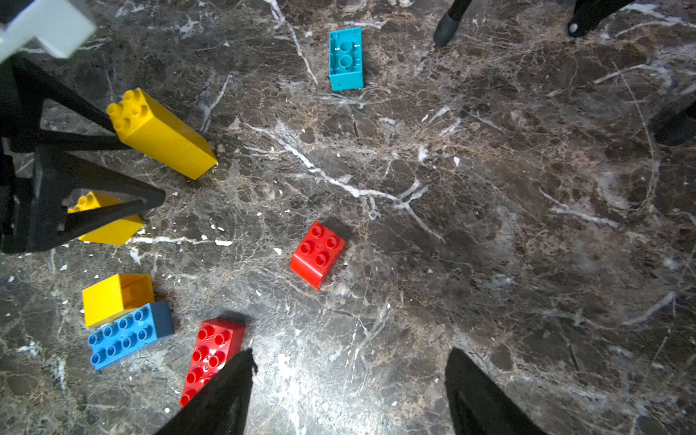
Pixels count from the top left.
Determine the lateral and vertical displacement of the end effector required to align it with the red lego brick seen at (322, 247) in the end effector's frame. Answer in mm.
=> Left 20 mm / down 22 mm.
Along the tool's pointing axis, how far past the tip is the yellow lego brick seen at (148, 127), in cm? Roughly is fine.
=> 14 cm.
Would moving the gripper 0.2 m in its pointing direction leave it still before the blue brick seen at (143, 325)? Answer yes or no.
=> No.
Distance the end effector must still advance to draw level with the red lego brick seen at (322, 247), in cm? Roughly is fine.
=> 11 cm.
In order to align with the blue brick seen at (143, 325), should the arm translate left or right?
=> Left.
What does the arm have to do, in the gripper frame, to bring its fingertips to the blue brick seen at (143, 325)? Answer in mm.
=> Left 182 mm / down 86 mm / forward 94 mm.
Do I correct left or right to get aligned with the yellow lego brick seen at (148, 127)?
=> Left.
